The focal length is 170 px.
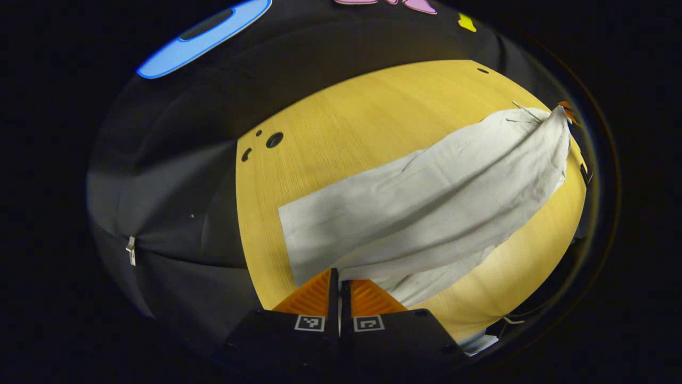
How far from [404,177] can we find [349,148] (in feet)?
0.398

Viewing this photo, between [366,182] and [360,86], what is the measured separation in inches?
13.64

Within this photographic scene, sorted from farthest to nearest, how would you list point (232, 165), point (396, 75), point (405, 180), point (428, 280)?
1. point (232, 165)
2. point (396, 75)
3. point (405, 180)
4. point (428, 280)

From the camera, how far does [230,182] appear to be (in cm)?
51.4

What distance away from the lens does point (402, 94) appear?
0.323m

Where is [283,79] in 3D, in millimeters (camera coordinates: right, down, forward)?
(-143, -329, 317)

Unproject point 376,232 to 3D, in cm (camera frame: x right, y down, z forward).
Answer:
(4.7, 5.5, 21.3)

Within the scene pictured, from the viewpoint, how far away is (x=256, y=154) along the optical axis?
1.325 feet

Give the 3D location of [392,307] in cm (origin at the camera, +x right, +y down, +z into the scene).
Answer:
(2.9, 7.2, 7.3)

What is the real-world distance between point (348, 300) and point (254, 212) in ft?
0.954

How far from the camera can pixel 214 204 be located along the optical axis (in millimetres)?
491

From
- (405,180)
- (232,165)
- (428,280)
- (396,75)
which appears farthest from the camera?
(232,165)

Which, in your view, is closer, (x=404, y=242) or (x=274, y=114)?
(x=404, y=242)

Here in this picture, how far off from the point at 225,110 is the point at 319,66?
0.278 metres

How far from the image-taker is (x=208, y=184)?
459mm

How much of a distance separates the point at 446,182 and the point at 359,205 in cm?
13.4

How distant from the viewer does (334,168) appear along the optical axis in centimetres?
29.1

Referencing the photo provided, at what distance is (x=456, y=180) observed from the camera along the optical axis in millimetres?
203

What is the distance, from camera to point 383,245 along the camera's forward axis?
0.184m

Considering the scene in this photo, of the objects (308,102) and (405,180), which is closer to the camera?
(405,180)

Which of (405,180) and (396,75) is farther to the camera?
(396,75)

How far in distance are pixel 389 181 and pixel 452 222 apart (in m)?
0.113

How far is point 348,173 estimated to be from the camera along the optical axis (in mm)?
276
